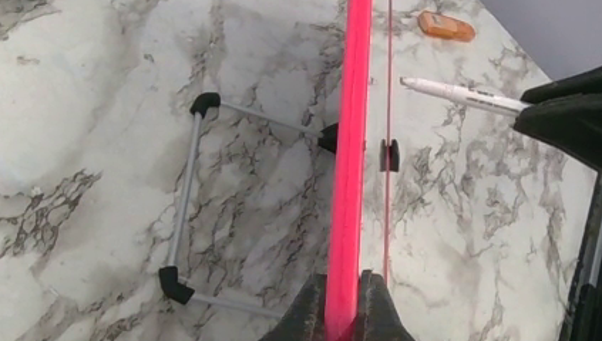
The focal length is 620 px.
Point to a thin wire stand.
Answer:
[189,196]

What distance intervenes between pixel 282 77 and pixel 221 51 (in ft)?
0.175

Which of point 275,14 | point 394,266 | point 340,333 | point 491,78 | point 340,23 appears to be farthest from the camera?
point 491,78

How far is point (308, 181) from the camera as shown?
0.472m

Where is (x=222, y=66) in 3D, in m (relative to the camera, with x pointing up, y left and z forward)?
(0.078, 0.057, 0.483)

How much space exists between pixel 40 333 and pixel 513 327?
37.5 cm

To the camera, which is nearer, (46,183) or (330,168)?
(46,183)

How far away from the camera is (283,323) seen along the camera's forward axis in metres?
0.107

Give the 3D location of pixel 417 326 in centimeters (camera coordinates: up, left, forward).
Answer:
(-11.9, -9.0, 45.9)

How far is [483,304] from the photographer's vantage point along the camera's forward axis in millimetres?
510

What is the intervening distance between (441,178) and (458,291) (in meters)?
0.112

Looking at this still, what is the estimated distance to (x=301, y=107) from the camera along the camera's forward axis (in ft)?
1.658

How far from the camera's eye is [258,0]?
21.32 inches

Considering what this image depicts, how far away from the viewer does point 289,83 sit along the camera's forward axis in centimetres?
51.2

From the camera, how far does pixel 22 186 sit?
35.9 centimetres

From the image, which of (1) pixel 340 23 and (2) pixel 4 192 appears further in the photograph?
(1) pixel 340 23

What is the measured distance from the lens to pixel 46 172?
0.370m

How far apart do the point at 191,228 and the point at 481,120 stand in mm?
368
